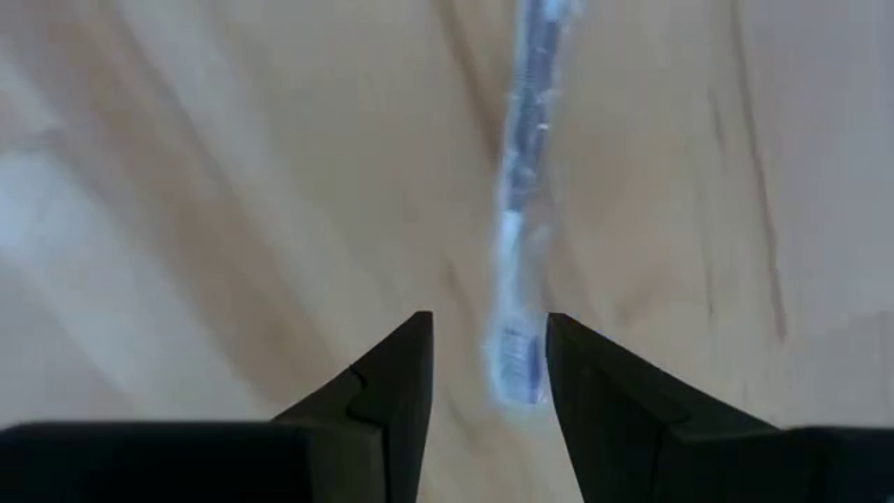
TCP approach distance the plastic-wrapped toothbrush at pixel 517,337 (m): 0.041
wrist-cam gripper alignment to the plastic-wrapped toothbrush at pixel 517,337 (m): right by 0.014 / down by 0.027
